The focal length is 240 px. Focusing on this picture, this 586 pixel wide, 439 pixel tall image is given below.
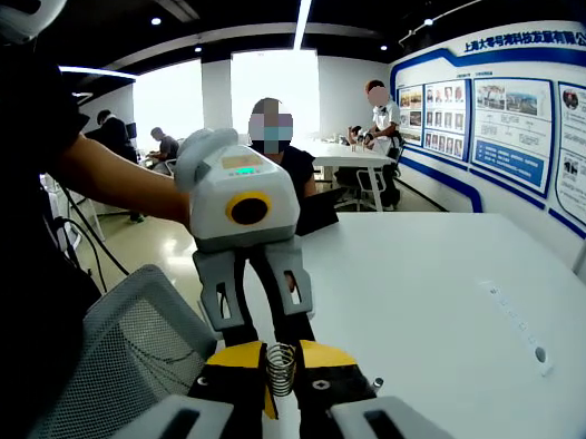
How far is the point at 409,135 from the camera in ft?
11.875

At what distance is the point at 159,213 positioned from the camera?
0.247 metres

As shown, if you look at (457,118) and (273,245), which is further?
(457,118)

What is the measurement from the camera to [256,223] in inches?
6.22

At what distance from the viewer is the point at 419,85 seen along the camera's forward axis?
2.994 meters

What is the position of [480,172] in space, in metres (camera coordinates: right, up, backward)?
(2.151, 0.574, -2.021)

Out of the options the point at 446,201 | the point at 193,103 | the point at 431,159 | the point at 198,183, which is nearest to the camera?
the point at 198,183

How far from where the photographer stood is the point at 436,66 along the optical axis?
2.402 metres

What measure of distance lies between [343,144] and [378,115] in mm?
891

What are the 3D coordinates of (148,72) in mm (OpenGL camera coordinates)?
(-3084, 3282, -3689)

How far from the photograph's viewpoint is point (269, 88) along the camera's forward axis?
13.177 feet

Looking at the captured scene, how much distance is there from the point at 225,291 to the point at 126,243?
2.770 meters

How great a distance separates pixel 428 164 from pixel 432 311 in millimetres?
3492

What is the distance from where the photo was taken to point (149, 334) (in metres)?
0.241

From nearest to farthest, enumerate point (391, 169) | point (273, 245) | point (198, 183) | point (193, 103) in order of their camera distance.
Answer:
point (198, 183) → point (273, 245) → point (391, 169) → point (193, 103)

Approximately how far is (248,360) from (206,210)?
0.092 metres

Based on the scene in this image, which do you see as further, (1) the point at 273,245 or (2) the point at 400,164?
(2) the point at 400,164

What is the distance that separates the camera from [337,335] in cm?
33.8

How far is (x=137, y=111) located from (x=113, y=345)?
5.593m

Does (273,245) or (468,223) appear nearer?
(273,245)

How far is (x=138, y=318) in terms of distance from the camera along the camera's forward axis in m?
0.236

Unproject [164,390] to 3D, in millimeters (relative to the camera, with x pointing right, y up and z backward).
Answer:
(-171, -228, -218)

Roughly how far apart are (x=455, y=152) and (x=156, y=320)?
335.4 centimetres
